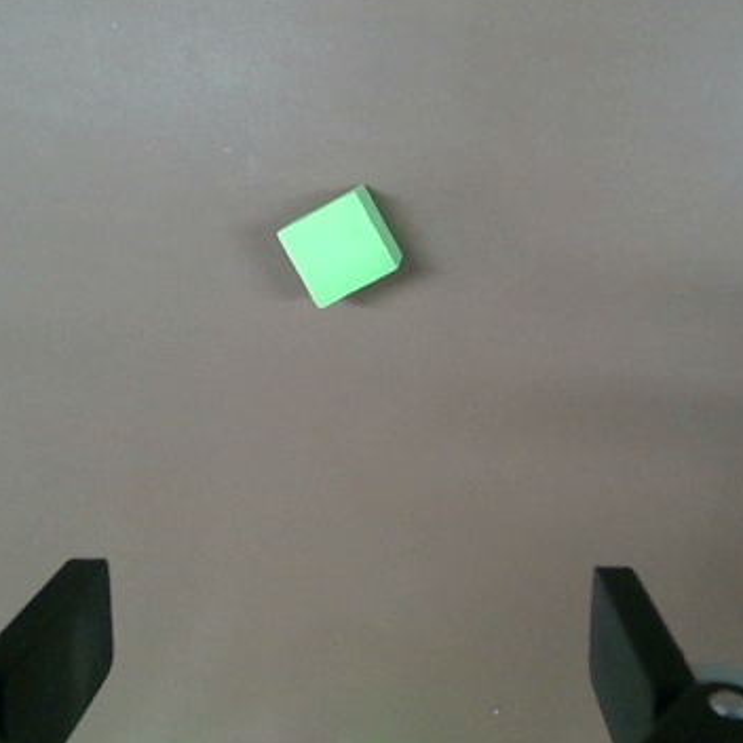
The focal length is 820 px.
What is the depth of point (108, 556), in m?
0.656
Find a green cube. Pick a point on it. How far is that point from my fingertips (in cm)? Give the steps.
Where the fingertips would meet: at (352, 609), depth ≈ 16.4 cm
Green cube: at (343, 248), depth ≈ 54.2 cm
Forward = object depth − fingertip depth = 54.2 − 16.4 = 37.8 cm
Right of the fingertips ≈ -3.0 cm
Down from the fingertips ≈ -9.7 cm
Distance = √(forward² + right² + down²) = √(37.8² + (-3.0)² + (-9.7)²) = 39.1 cm
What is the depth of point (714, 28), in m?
0.561
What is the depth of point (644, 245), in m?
0.590
